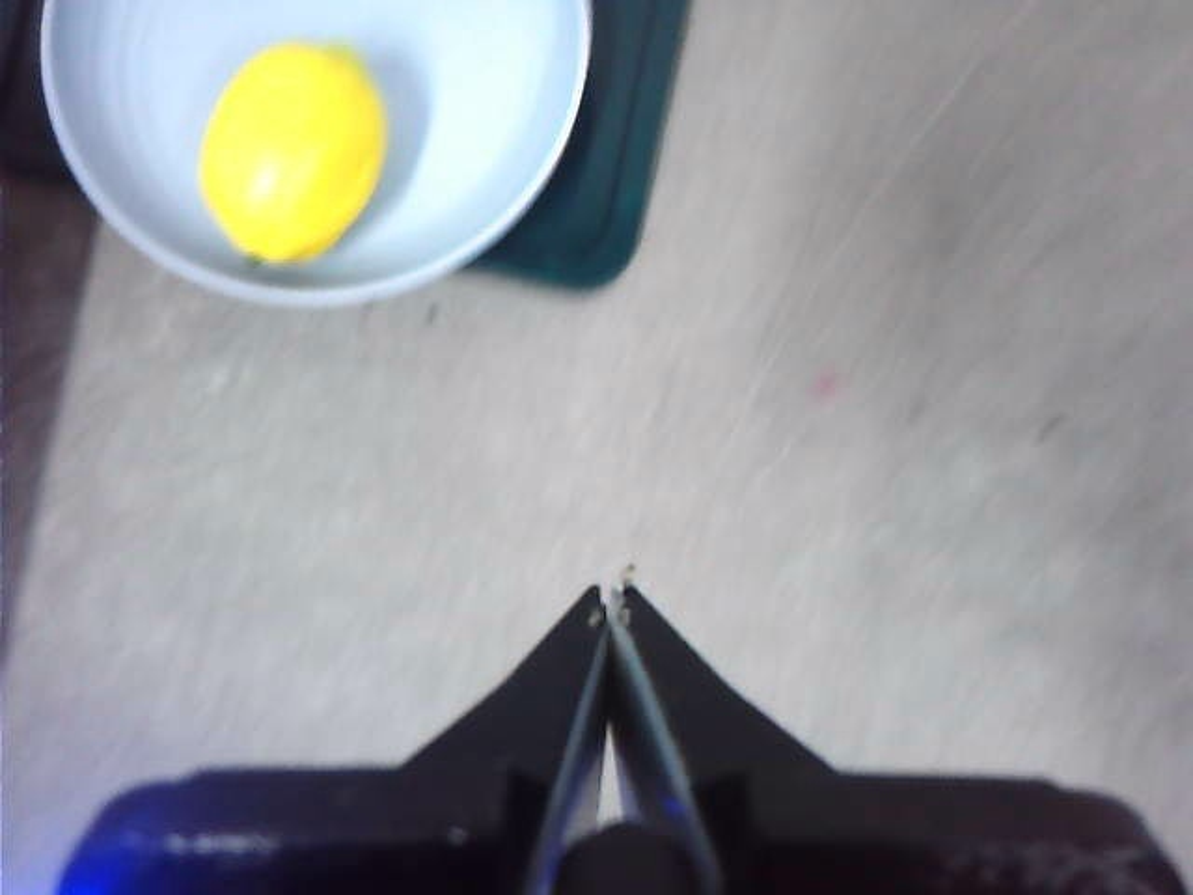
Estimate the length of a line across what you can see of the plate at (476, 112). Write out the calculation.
Actual size ≈ 17.8 cm
Edge pixels: (64, 153), (560, 153)
Apparent size = 560 - 64 = 496 px
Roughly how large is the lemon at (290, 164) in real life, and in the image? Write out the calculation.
Actual size ≈ 7.1 cm
Edge pixels: (283, 261), (301, 43)
Apparent size = sqrt((301 - 283)^2 + (261 - 43)^2) = 219 px
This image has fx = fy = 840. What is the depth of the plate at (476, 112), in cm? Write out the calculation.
Distance = focal length * actual size / apparent size = 840 * 17.8 / 496 = 30.1 cm
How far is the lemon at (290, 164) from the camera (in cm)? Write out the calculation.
Distance = focal length * actual size / apparent size = 840 * 7.1 / 219 = 27.2 cm
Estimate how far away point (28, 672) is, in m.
0.323
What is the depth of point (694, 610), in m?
0.327
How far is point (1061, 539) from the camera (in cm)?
32.8
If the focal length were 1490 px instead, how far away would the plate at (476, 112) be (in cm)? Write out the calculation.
Distance = focal length * actual size / apparent size = 1490 * 17.8 / 496 = 53.5 cm
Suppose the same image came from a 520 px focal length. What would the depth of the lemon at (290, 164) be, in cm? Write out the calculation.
Distance = focal length * actual size / apparent size = 520 * 7.1 / 219 = 16.9 cm
